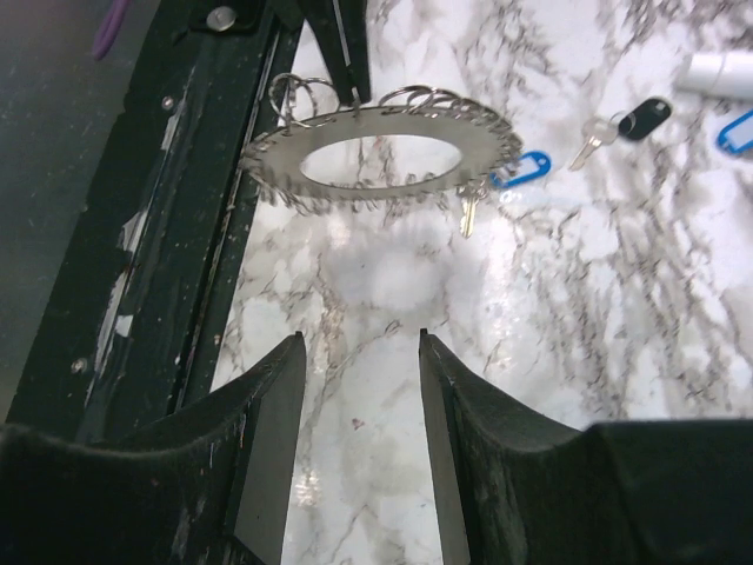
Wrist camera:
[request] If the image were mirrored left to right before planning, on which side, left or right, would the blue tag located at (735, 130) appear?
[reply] left
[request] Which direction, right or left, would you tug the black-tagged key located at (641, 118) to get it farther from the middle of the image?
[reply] right
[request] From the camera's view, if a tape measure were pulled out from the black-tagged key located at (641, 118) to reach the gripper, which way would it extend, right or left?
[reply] left
